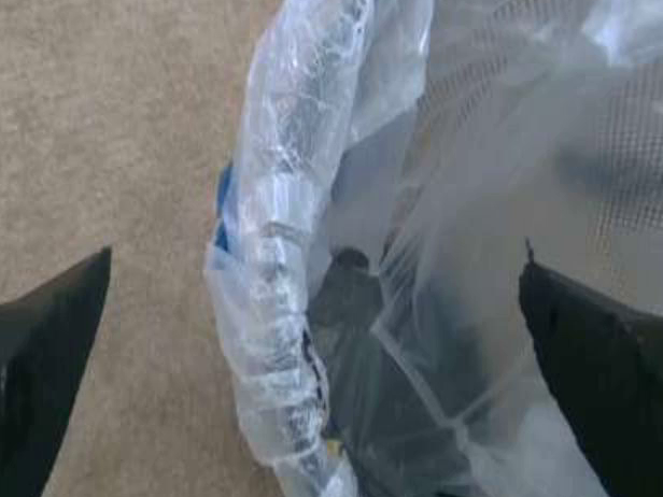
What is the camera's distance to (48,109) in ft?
1.398

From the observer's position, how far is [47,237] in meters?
0.399

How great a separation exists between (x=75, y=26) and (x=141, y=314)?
0.692 ft

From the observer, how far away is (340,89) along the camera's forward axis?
0.193 meters

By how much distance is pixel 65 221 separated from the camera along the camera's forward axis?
1.332ft

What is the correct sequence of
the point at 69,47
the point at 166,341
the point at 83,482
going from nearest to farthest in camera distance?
the point at 83,482 → the point at 166,341 → the point at 69,47

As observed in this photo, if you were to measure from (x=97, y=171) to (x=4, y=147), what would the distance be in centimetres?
7.8

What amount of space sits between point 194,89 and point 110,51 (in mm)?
80

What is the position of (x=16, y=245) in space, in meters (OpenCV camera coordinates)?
(-0.253, -0.002, 0.392)

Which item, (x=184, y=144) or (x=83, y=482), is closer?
(x=83, y=482)

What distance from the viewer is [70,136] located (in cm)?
42.5

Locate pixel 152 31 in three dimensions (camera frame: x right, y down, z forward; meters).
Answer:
(-0.165, -0.149, 0.468)

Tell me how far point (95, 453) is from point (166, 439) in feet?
0.174

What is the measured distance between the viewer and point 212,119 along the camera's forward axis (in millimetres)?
459

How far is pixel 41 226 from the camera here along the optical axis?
40.0 centimetres

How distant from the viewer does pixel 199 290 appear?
16.48 inches

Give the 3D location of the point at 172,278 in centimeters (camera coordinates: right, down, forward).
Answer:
(-13.1, 1.8, 41.6)

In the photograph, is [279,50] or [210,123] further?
[210,123]

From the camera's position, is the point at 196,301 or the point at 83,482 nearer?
the point at 83,482

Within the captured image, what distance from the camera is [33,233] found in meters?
0.397

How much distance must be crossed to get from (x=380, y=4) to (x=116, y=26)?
1.129ft

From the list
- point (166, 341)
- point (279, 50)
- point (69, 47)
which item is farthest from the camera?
point (69, 47)

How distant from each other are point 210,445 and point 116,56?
0.887ft
